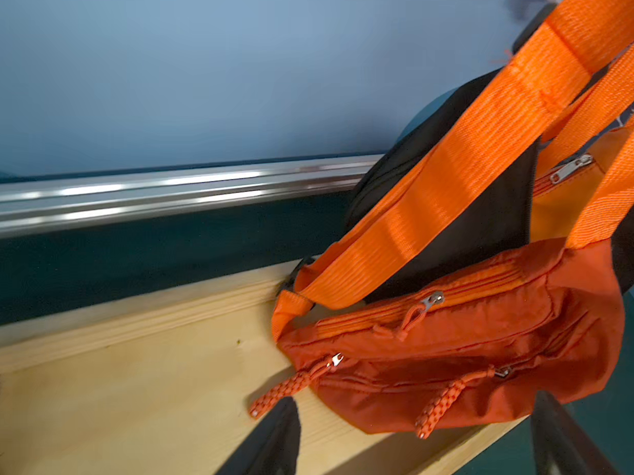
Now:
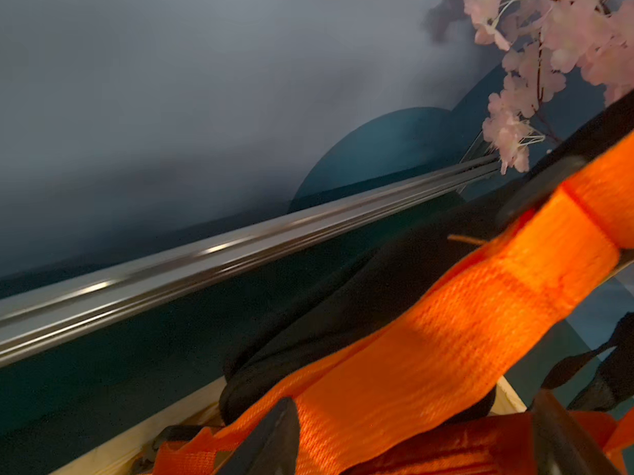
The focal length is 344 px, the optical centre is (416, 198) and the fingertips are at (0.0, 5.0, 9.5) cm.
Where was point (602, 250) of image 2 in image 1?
[575, 68]
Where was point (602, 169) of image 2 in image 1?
[566, 8]
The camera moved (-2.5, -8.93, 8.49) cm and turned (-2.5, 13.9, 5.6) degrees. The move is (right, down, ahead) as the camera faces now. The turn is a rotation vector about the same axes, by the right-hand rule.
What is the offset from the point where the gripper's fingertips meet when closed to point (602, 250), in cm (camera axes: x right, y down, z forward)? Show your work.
Match in image 1: (575, 68)
Lens distortion: small, but non-square pixels can throw off triangulation
Estimated depth ~ 10.2 cm
Right of the camera = (x - centre x) * depth / focal length = (602 - 416) * 10.2 / 344 = 5.5 cm
Down from the camera = (y - centre y) * depth / focal length = (250 - 198) * 10.2 / 344 = 1.5 cm
Offset = (right, down, depth) - fingertips = (5.5, 1.5, 10.2) - (0.0, 5.0, 9.5) = (5.5, -3.5, 0.7) cm
Would closing now pinch that exact spot? no
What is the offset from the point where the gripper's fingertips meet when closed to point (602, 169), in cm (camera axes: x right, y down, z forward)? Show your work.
Match in image 1: (566, 8)
Lens distortion: small, but non-square pixels can throw off triangulation
Estimated depth ~ 9.0 cm
Right of the camera = (x - centre x) * depth / focal length = (602 - 416) * 9.0 / 344 = 4.9 cm
Down from the camera = (y - centre y) * depth / focal length = (169 - 198) * 9.0 / 344 = -0.8 cm
Offset = (right, down, depth) - fingertips = (4.9, -0.8, 9.0) - (0.0, 5.0, 9.5) = (4.9, -5.8, -0.5) cm
Would closing now pinch that exact spot? no
